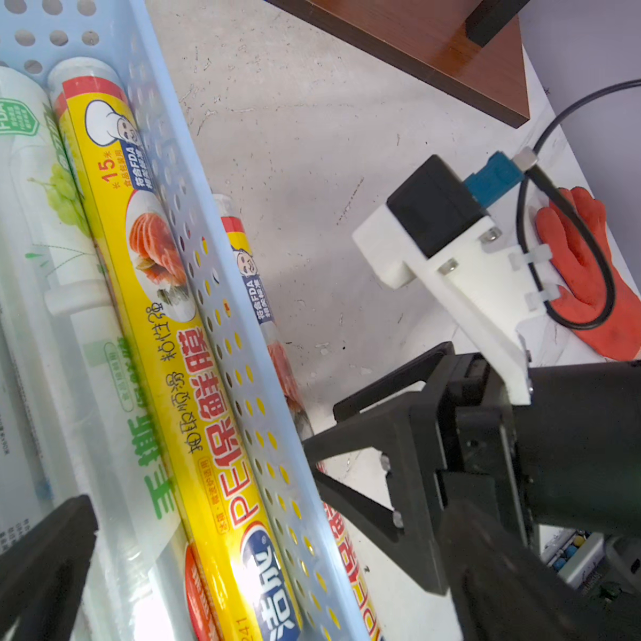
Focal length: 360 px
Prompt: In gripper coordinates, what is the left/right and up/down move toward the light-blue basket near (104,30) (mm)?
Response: It's 86 mm to the left and 127 mm up.

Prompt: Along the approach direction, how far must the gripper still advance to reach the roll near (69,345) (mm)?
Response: 75 mm from the fingertips.

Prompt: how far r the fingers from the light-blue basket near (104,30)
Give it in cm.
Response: The gap is 22.5 cm.

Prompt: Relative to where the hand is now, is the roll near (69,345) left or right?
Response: That's left.

